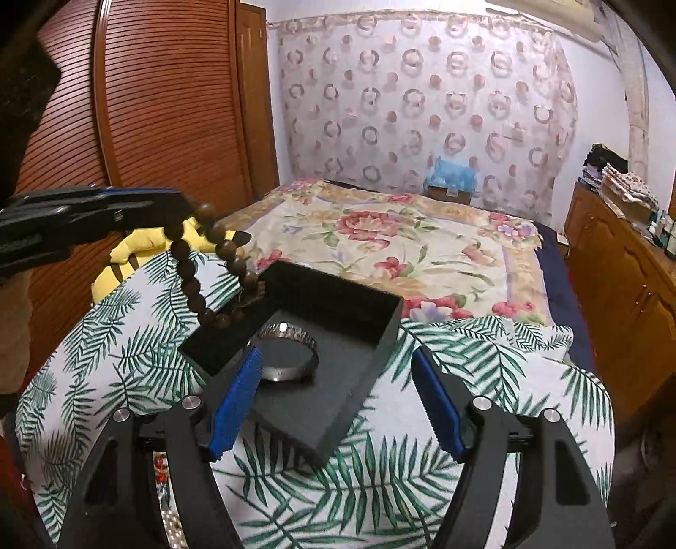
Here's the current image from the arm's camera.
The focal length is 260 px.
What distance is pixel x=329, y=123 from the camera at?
The distance from the camera to pixel x=329, y=123 is 1.770 m.
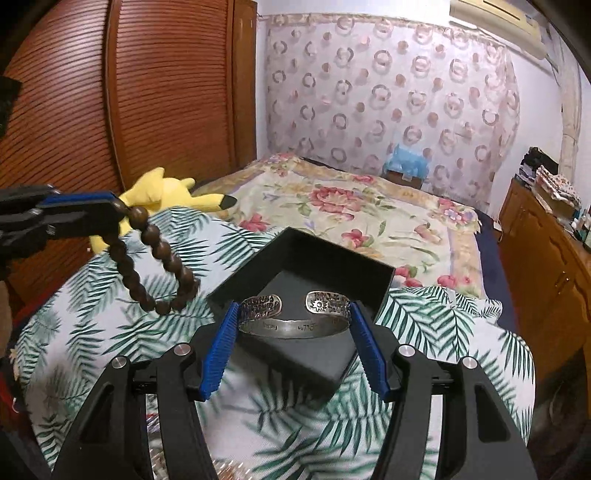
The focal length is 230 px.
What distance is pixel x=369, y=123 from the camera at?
The distance from the camera to pixel x=369, y=123 is 1.616 m.
